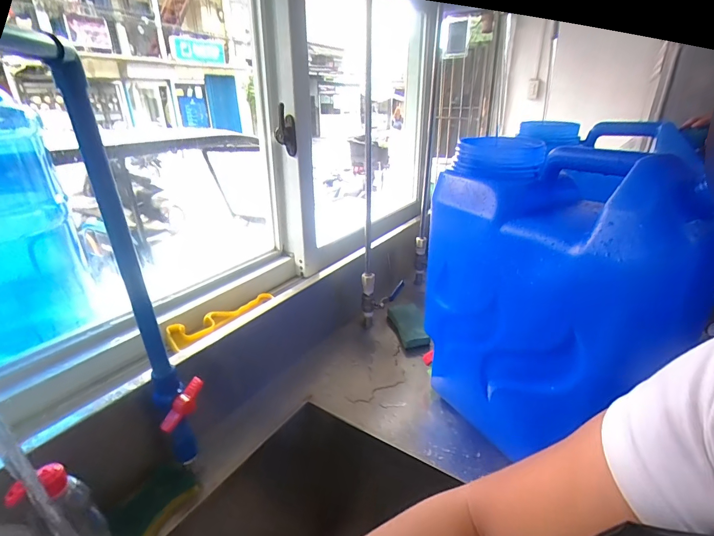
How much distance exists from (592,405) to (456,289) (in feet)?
0.671

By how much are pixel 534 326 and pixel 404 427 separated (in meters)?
0.290

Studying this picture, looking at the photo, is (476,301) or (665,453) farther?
(476,301)

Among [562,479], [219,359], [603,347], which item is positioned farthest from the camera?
[219,359]

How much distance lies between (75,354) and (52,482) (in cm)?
20.4

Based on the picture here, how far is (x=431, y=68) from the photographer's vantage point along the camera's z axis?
0.769m

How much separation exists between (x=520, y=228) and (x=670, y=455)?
0.275m

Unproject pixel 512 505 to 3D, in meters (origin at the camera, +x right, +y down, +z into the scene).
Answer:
(0.110, 0.168, 0.269)

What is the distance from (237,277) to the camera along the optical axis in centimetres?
72.4

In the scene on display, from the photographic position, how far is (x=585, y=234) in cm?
37.9

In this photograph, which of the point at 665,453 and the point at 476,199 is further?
the point at 476,199

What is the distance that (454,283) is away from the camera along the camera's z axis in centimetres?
52.7

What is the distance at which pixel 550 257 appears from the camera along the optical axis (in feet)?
1.297

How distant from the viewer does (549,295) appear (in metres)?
0.404

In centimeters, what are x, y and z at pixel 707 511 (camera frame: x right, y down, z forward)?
(17.1, 11.8, 18.5)

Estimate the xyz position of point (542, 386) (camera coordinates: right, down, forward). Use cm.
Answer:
(21.4, 13.6, 43.8)

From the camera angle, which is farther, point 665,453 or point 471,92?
point 471,92

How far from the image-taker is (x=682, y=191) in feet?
1.118

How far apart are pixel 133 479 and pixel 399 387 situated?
0.421 metres

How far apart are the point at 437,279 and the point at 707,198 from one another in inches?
12.04

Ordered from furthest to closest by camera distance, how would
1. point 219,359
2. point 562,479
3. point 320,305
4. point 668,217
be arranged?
point 320,305
point 219,359
point 668,217
point 562,479

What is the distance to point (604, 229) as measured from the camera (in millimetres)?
354

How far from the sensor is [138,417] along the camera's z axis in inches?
20.35
